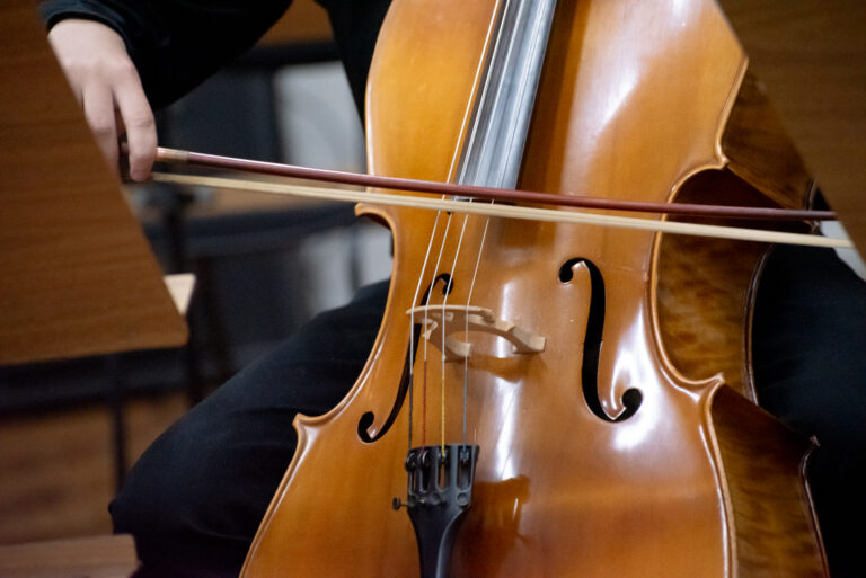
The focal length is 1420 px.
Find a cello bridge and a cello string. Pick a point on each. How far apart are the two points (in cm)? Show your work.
Cello bridge: at (473, 323), depth ≈ 111.1 cm
Cello string: at (413, 319), depth ≈ 115.4 cm
Difference across the image ≈ 4.7 cm
Depth difference = 115.4 − 111.1 = 4.3 cm
Distance = √(difference across the image² + depth difference²) = √(4.7² + 4.3²) = 6.4 cm
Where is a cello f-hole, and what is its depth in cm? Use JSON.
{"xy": [595, 344], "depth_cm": 111.6}
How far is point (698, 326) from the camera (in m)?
1.17
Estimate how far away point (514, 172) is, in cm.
120.6
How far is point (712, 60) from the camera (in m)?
1.21
